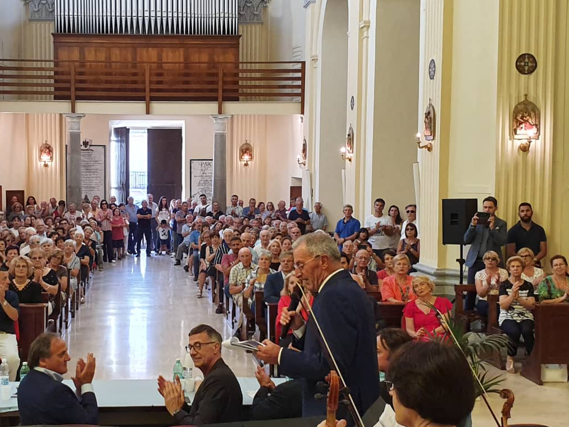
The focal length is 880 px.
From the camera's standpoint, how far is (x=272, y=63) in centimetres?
2208

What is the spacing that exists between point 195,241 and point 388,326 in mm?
8682

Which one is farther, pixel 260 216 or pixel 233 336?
pixel 260 216

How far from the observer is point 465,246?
36.5 ft

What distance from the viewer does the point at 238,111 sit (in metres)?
21.7

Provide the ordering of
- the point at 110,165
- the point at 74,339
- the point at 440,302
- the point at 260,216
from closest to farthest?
the point at 440,302 < the point at 74,339 < the point at 260,216 < the point at 110,165

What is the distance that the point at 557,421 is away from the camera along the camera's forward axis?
7216 millimetres

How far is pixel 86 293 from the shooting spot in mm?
14433

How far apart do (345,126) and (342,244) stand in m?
7.33

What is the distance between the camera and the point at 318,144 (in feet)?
64.4

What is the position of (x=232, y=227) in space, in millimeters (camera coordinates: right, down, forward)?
(-928, 254, 15604)

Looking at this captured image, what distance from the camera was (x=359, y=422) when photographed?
2.84m

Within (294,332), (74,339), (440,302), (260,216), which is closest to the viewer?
(294,332)

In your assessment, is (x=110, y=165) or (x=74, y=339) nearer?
(x=74, y=339)

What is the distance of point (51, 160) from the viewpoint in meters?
23.7

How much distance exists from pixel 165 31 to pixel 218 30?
52.8 inches

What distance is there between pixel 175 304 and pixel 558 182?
573 cm

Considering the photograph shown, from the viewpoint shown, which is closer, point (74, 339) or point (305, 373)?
point (305, 373)

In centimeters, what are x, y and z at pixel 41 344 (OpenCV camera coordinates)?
(-130, 70, 461)

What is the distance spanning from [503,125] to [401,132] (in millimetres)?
4523

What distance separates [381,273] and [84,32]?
14.1m

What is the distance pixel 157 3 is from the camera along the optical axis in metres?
21.9

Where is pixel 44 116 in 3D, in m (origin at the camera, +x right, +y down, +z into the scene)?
(-6.58, -2.68, 23.73)
